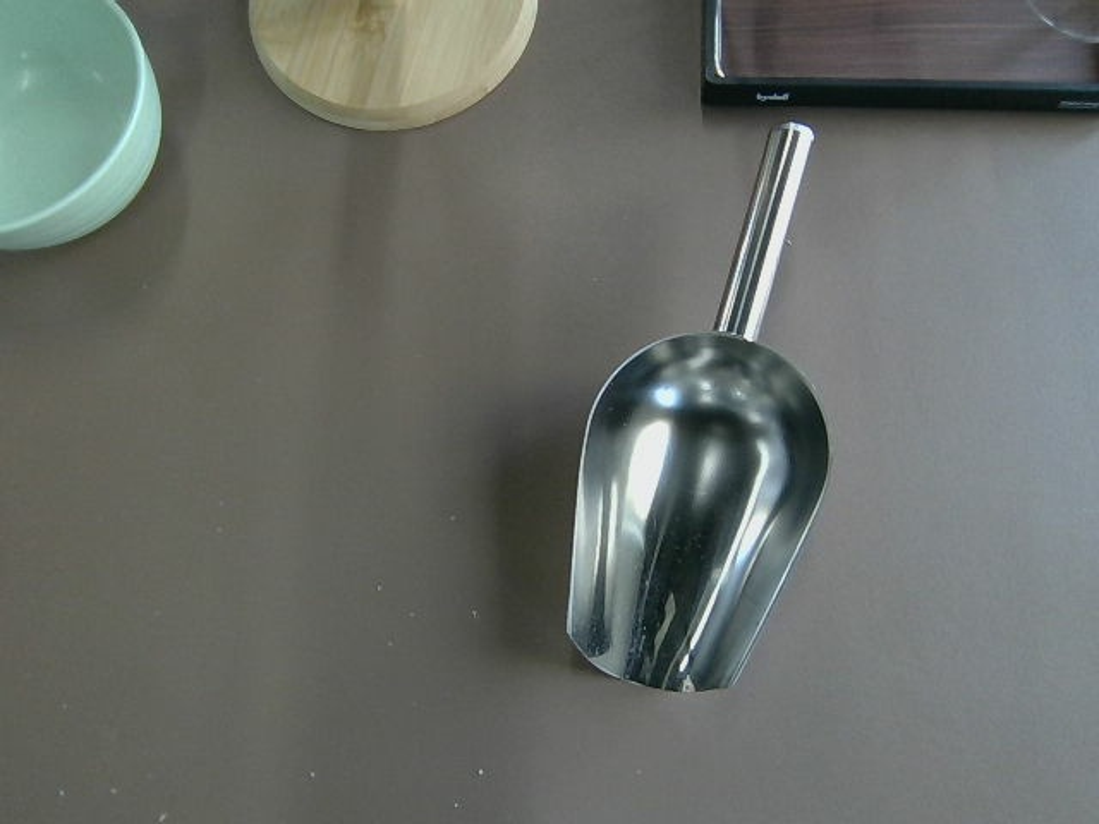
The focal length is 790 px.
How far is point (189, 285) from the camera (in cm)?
38.5
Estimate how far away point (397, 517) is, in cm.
35.4
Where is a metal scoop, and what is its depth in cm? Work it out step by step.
Position in the image: (704, 462)
Opposite edges: (604, 385), (823, 421)
Apparent size = sqrt((823 - 604)^2 + (421 - 385)^2) = 222 px
Actual size ≈ 8.7 cm
Depth = focal length * actual size / apparent size = 790 * 8.7 / 222 = 31.0 cm
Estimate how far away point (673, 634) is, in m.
0.319
